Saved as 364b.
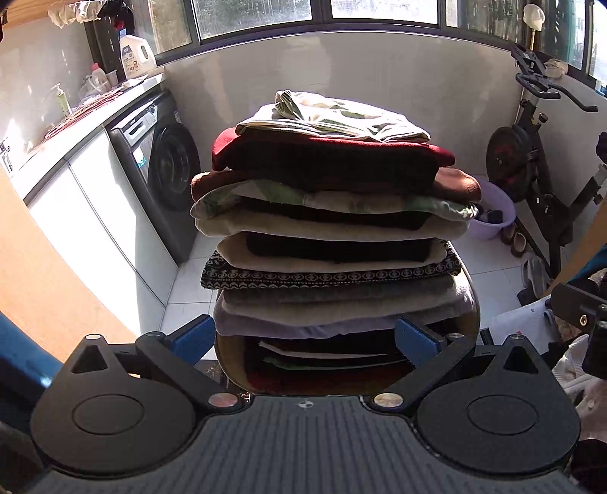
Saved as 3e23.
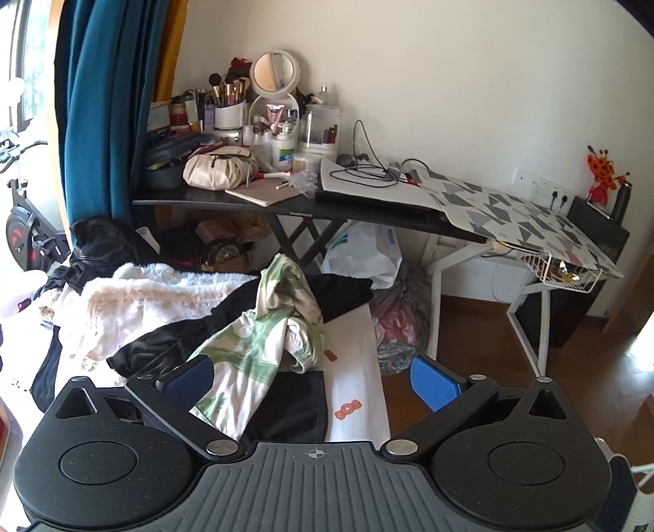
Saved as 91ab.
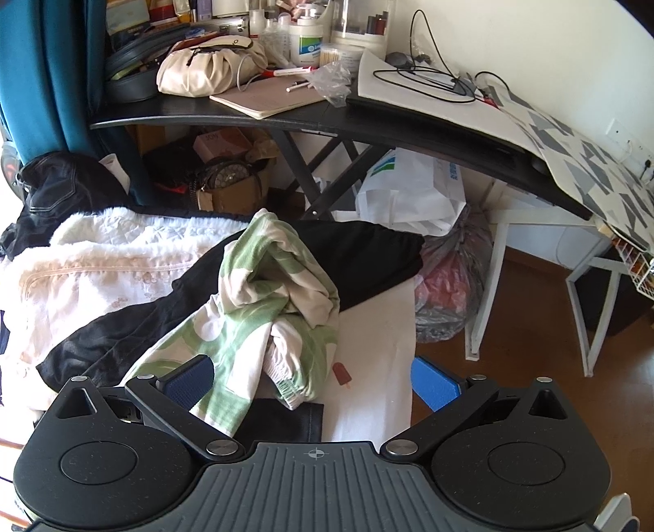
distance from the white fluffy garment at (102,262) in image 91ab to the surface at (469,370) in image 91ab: 112 centimeters
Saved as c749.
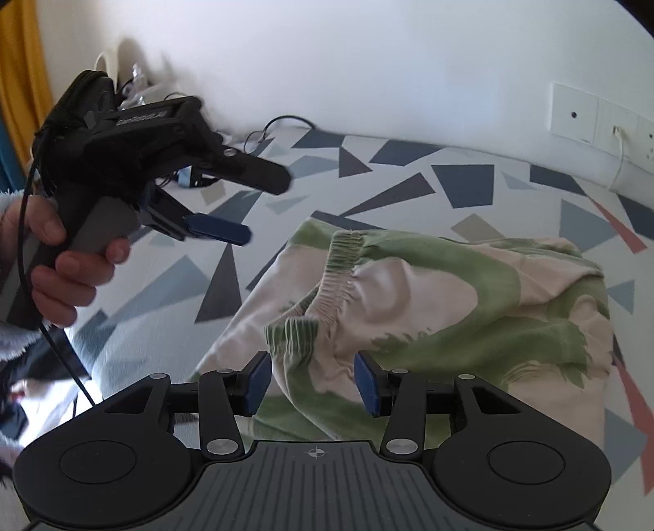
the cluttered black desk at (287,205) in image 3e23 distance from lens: 83 centimeters
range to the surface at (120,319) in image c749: 32 centimeters
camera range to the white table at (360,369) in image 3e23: 68 centimeters
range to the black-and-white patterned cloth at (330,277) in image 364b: 46 centimeters
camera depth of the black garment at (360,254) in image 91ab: 55 centimeters
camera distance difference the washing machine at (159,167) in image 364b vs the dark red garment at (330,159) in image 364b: 79 centimeters
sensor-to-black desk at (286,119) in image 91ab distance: 46 centimeters
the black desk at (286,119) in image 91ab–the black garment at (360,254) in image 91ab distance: 27 centimeters
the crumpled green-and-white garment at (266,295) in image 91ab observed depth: 39 centimeters
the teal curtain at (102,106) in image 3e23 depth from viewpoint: 56 centimeters
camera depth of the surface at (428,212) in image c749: 35 centimeters
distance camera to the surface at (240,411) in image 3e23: 52 centimeters
